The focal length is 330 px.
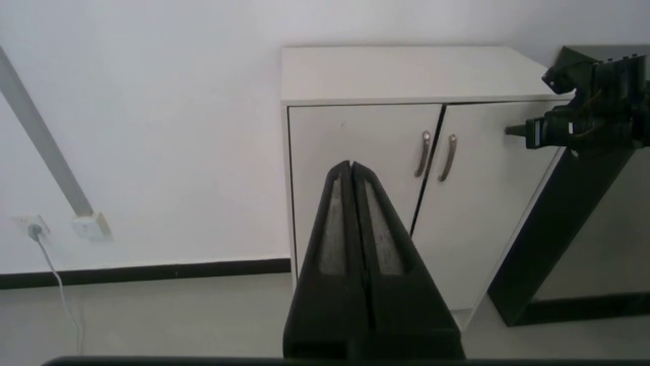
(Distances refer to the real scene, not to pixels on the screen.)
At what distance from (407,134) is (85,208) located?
0.954 m

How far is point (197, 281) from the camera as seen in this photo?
1.219m

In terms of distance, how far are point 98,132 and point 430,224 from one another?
0.858 m

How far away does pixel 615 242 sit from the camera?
2.967 ft

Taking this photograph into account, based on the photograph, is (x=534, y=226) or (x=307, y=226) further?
(x=534, y=226)

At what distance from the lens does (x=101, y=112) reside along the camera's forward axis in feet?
2.694

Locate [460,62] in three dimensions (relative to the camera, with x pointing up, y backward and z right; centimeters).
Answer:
(26.9, -71.1, 29.2)

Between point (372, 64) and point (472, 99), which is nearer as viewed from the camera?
point (472, 99)

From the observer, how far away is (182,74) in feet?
2.583

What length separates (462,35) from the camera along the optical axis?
80.1cm

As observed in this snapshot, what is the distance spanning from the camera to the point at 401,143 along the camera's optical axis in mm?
607

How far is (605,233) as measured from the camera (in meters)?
0.862

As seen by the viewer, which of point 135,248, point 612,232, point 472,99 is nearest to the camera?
point 472,99

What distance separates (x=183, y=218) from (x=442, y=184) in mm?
793

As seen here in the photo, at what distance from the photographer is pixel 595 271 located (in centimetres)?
99.6

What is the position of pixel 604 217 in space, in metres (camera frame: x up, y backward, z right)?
(-0.070, -0.811, 0.687)

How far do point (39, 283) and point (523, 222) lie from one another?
1.543m

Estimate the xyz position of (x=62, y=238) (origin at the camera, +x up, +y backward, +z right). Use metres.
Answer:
(-0.160, -1.059, -0.836)

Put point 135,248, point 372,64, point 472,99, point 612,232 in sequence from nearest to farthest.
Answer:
point 472,99 < point 372,64 < point 612,232 < point 135,248

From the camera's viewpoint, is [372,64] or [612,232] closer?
[372,64]

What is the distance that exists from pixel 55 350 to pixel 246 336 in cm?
58.1

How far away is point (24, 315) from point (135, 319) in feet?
1.194

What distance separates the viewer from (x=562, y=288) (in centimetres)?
103.0
